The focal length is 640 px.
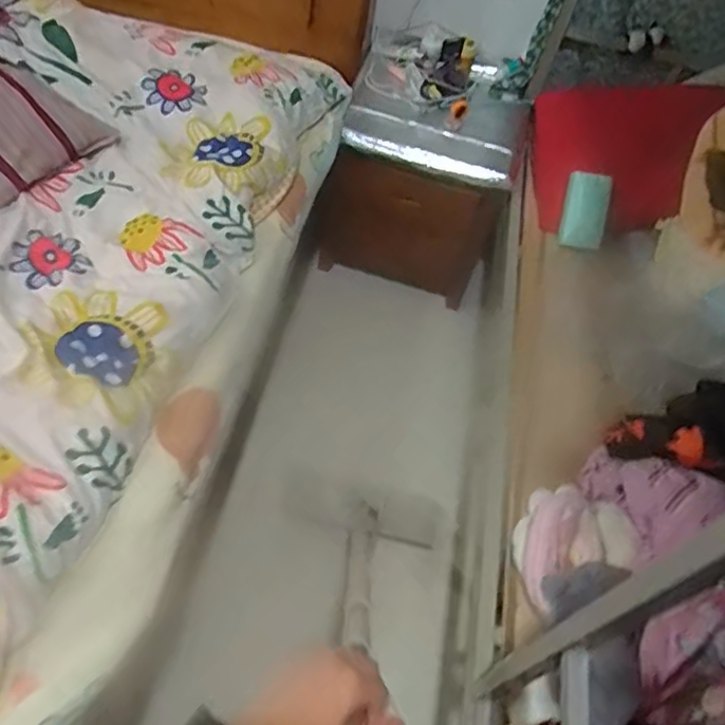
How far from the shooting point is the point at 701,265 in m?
1.302

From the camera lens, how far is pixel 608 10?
1531 mm

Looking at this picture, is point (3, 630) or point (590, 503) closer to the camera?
point (3, 630)

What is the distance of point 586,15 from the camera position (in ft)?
5.084

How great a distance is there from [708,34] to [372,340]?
3.788 ft

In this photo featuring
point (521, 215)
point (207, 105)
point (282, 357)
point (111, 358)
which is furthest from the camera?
point (282, 357)

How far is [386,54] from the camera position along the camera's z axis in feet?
5.492

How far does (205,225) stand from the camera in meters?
1.183

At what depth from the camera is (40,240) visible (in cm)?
114.7

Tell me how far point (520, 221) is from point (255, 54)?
0.733 m

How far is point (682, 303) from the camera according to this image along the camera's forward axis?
128.2cm

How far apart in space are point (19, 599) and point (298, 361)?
3.733ft

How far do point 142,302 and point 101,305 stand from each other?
0.204 ft

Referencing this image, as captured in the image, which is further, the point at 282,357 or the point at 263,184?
the point at 282,357

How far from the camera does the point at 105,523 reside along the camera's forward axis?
895 millimetres

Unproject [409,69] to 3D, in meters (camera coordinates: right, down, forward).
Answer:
(0.122, -0.762, 1.652)

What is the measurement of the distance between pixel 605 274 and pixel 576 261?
0.072 metres

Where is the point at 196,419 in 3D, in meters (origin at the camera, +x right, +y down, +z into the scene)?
(-0.272, 0.092, 1.041)

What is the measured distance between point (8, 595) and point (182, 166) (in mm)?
842

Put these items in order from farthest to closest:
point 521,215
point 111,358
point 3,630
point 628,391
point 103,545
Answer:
point 521,215, point 628,391, point 111,358, point 103,545, point 3,630

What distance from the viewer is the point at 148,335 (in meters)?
1.035

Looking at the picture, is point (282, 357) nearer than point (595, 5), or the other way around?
point (595, 5)

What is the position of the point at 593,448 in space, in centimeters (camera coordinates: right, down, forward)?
(41.7, 15.6, 114.9)
